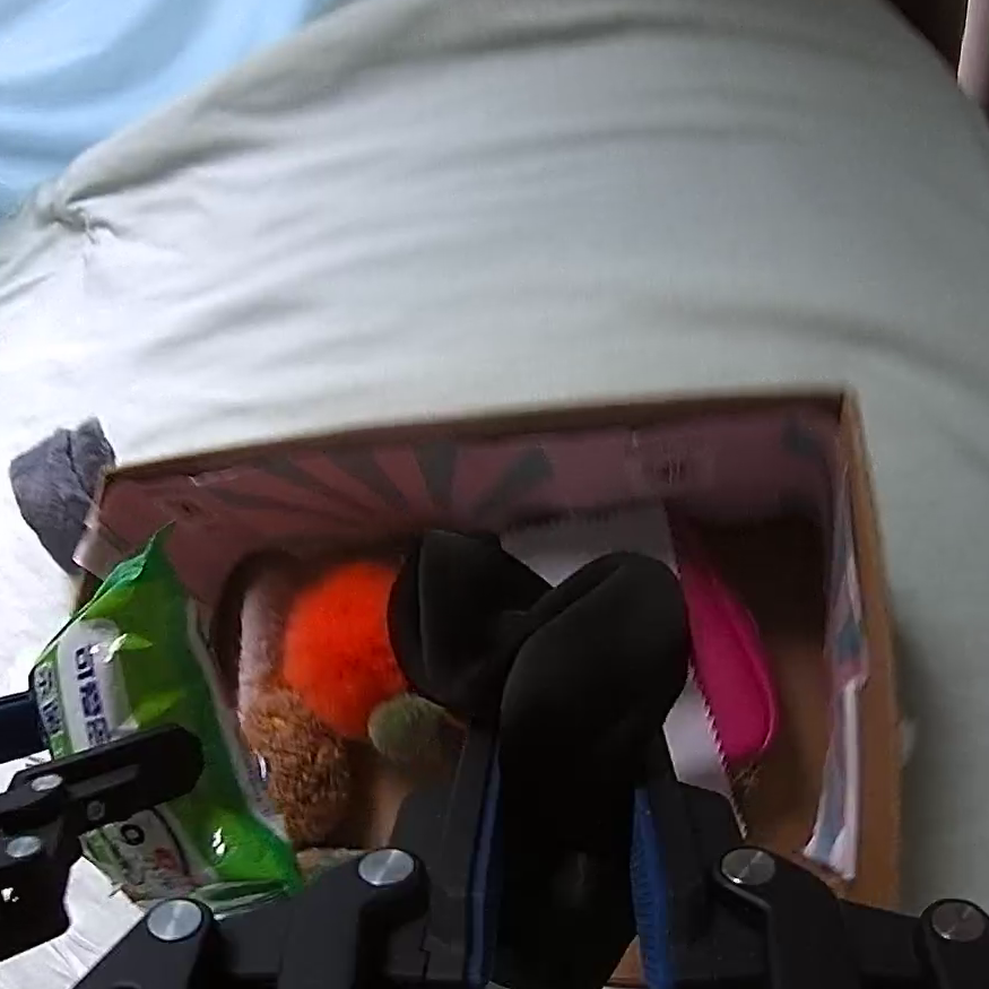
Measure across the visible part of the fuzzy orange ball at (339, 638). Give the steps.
Physical span ≈ 6.5 cm
Edges: (332, 568), (349, 738)
Apparent span = √((349 - 332)² + (738 - 568)²) = 171 px
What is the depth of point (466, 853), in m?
0.082
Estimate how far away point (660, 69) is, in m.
0.344
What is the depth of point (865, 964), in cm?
6.4
